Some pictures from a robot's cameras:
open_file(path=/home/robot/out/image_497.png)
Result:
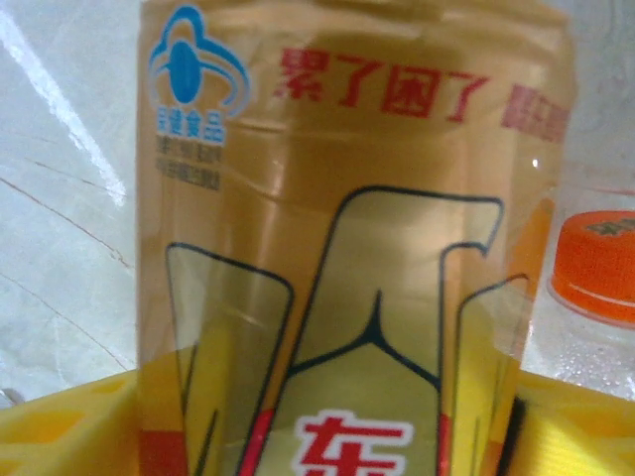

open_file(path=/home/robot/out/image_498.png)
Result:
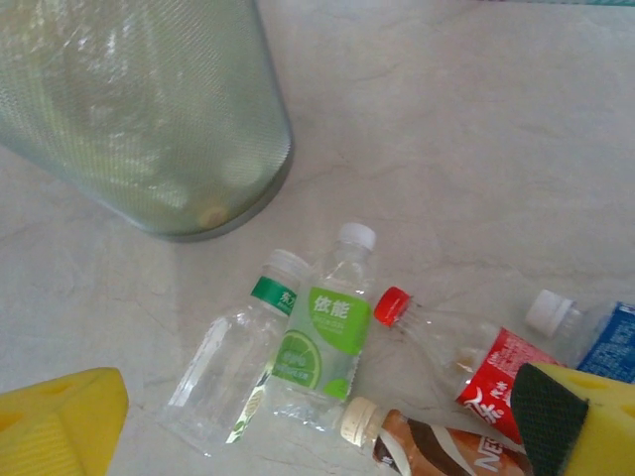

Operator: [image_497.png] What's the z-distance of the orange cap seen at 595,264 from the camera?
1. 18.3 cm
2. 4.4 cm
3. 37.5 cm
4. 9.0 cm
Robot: 4. 9.0 cm
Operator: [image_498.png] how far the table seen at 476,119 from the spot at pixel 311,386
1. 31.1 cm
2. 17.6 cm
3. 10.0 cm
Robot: 1. 31.1 cm
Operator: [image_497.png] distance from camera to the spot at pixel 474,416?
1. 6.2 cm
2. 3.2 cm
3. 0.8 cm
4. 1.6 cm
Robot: 1. 6.2 cm
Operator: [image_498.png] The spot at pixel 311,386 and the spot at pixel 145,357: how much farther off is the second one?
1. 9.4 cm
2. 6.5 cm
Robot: 1. 9.4 cm
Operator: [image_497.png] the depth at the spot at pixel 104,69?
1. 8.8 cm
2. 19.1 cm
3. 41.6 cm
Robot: 1. 8.8 cm
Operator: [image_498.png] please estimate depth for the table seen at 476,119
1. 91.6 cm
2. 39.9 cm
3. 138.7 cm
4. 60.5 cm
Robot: 2. 39.9 cm
